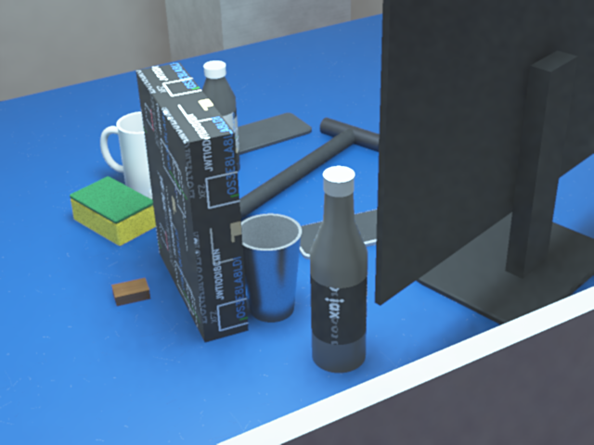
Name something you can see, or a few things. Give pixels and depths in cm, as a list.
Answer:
- box [195,198]: 93.9 cm
- bottle [339,279]: 92.5 cm

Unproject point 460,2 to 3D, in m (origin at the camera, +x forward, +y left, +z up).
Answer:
(0.842, -0.150, 0.202)

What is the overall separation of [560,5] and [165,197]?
0.485 m

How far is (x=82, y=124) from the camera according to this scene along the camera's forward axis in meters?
1.512

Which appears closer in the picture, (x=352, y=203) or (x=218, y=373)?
(x=352, y=203)

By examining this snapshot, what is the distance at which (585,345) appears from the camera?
71.3 centimetres

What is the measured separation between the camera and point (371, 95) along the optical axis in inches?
62.25

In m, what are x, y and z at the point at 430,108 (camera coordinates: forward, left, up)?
(0.870, -0.126, 0.108)

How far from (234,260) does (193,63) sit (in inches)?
31.60

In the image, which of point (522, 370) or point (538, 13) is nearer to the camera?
point (522, 370)

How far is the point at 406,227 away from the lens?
36.19 inches

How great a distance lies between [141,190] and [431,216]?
1.652 feet

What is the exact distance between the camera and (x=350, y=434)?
61.9 centimetres

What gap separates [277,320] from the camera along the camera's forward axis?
1068 mm

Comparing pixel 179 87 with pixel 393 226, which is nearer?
pixel 393 226

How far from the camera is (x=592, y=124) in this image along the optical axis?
1160 mm

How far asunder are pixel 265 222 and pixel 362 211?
0.786ft

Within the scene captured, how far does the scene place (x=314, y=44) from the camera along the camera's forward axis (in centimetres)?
177.7
